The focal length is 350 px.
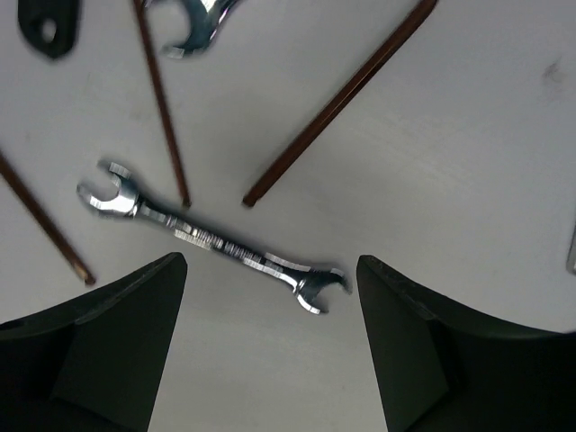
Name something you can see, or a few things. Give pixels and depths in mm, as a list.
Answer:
- small silver open-end wrench (211, 238): 222 mm

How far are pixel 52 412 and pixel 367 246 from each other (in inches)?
7.84

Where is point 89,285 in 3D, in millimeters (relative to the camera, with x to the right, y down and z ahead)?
(-128, 42, 228)

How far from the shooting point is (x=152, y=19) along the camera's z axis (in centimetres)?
17.1

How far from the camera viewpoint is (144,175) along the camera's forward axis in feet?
0.67

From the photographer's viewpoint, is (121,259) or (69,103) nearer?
(69,103)

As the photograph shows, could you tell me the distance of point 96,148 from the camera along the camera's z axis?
19.4 cm

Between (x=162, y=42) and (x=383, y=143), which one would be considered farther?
(x=383, y=143)

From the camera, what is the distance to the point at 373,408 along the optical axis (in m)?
0.31

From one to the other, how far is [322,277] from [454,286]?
0.339 feet

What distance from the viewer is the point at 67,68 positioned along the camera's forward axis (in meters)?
0.18

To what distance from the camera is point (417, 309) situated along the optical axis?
0.286 feet

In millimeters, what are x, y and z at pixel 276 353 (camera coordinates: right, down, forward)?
(-6, 101, 269)

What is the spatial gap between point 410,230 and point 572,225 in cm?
12.1

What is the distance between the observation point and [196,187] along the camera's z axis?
20.9 centimetres

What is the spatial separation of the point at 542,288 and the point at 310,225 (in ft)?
0.64

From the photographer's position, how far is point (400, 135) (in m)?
0.21

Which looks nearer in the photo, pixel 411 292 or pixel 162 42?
pixel 411 292
